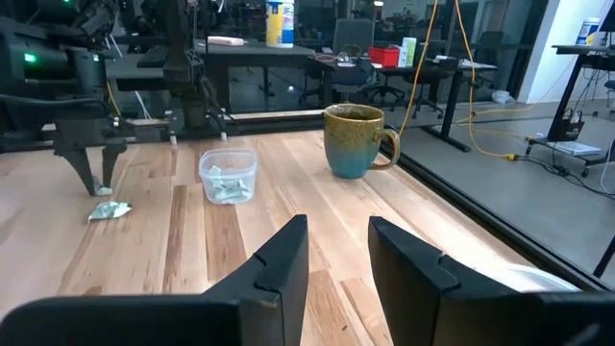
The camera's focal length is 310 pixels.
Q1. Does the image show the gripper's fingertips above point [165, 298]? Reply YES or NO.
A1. YES

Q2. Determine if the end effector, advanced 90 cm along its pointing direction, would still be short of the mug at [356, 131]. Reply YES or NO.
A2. NO

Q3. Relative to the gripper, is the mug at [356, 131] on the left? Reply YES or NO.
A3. NO

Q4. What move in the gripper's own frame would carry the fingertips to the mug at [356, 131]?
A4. right 5.7 cm, down 5.3 cm and forward 38.5 cm

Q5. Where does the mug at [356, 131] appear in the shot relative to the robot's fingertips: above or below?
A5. above

